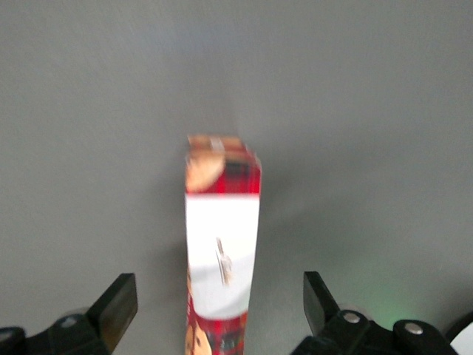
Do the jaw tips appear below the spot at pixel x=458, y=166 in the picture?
yes
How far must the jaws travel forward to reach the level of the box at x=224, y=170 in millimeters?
about 25 mm
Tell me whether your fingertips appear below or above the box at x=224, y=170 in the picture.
below
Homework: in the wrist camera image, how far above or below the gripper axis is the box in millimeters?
56 mm up
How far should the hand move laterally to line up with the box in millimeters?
3 mm to the right
